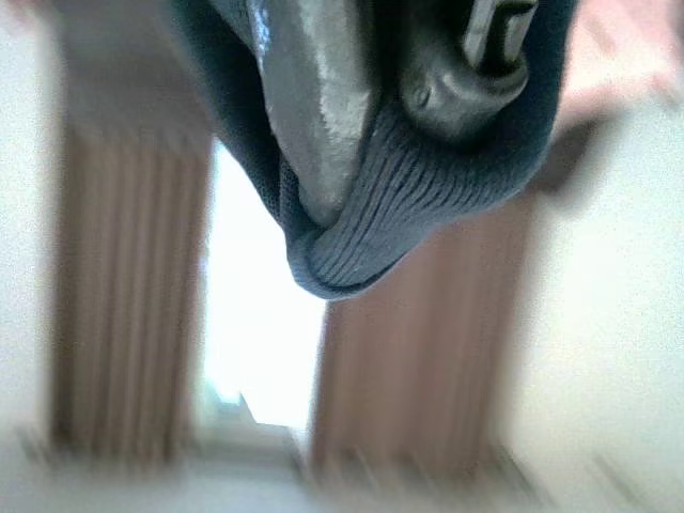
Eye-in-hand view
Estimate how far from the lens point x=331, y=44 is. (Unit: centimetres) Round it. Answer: It's 6 centimetres away.
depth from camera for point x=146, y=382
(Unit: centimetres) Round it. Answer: 157 centimetres, roughly.
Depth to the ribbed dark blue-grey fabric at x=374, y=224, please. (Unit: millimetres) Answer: 64 millimetres from the camera.
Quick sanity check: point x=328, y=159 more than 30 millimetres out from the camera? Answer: Yes
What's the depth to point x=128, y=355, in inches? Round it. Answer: Depth: 61 inches.
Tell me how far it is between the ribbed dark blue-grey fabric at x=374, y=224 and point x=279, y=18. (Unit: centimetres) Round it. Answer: Straight line: 3 centimetres.
